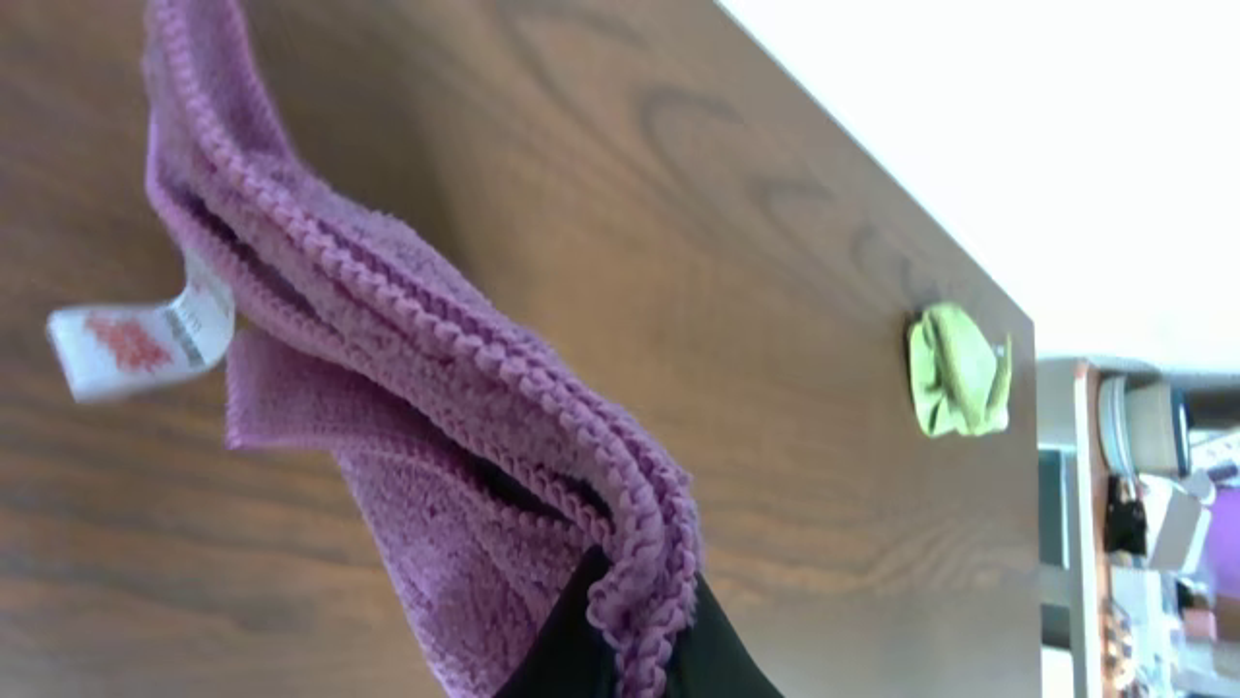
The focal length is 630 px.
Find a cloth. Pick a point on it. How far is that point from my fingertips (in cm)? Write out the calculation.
Where the fingertips would meet: pixel (618, 573), depth ≈ 9.5 cm
Cloth: pixel (958, 371), depth ≈ 53.7 cm
Forward = object depth - fingertip depth = 53.7 - 9.5 = 44.2 cm
Right of the fingertips ≈ 28.7 cm
Down from the fingertips ≈ -1.6 cm
Straight-line distance = sqrt(forward^2 + right^2 + down^2) = sqrt(44.2^2 + 28.7^2 + (-1.6)^2) = 52.7 cm
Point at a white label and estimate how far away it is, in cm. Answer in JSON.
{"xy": [130, 348], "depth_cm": 16.7}
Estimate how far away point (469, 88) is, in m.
0.250
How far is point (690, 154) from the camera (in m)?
0.349
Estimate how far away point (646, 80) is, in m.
0.327
